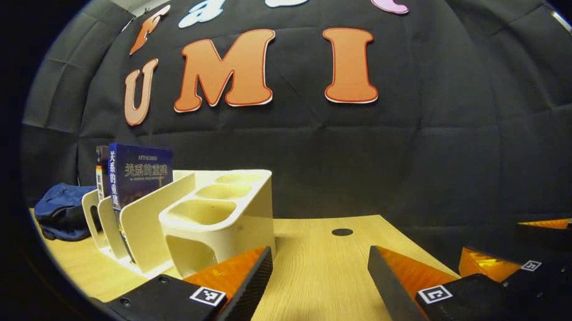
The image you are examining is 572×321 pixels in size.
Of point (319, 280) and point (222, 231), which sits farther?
point (319, 280)

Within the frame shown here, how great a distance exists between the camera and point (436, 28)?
0.392 metres

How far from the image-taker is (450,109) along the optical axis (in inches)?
17.88

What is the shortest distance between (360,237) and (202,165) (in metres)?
0.565

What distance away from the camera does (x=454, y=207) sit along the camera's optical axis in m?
0.494

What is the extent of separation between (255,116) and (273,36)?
1.116 ft

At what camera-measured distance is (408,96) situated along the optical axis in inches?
20.46

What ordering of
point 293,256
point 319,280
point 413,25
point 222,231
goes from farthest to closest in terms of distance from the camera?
point 413,25
point 293,256
point 319,280
point 222,231

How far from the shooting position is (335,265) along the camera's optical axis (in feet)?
1.087

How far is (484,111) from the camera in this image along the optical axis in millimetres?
388

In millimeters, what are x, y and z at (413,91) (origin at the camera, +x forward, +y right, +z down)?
(514, 405, -258)

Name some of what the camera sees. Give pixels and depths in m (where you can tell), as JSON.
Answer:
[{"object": "schoolbag", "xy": [64, 218]}, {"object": "bookshelf", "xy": [193, 219], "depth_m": 0.278}, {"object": "books", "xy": [133, 176]}]

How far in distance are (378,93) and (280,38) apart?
401 mm

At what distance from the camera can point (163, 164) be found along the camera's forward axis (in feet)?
1.237

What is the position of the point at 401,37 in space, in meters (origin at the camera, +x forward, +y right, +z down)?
(0.497, 0.391, -0.506)

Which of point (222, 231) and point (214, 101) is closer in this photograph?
point (222, 231)

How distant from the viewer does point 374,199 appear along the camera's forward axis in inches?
23.11

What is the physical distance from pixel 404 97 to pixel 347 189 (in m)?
0.385
